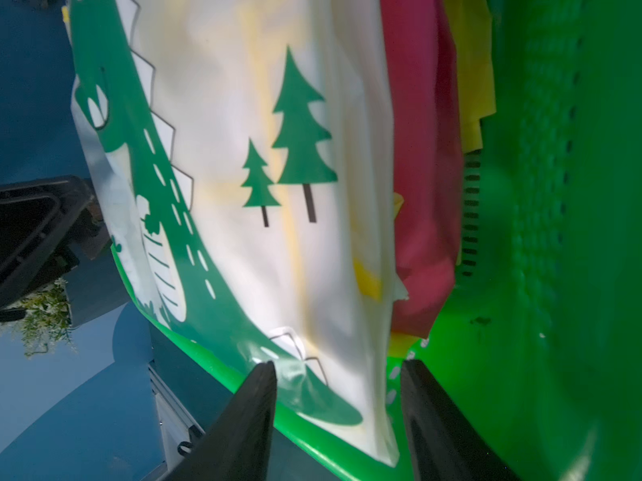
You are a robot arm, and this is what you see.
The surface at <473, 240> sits 14.5 cm from the camera.
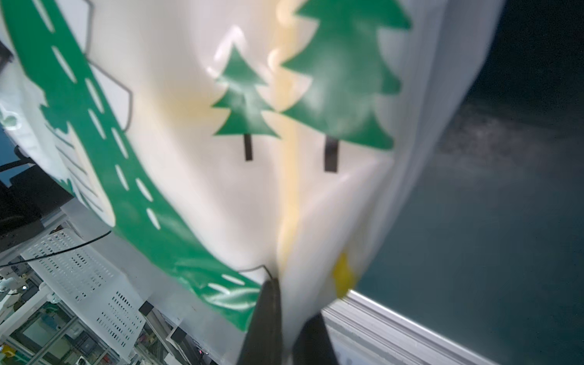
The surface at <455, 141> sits 10.8 cm from the camera.
